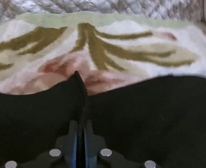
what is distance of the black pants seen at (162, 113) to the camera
approx. 0.151 metres
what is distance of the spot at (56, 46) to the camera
approx. 0.236 metres
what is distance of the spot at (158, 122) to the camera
approx. 0.143 metres
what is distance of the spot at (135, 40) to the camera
approx. 0.266 metres
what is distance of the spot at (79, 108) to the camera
approx. 0.139 metres
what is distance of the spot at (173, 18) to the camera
approx. 0.431 metres
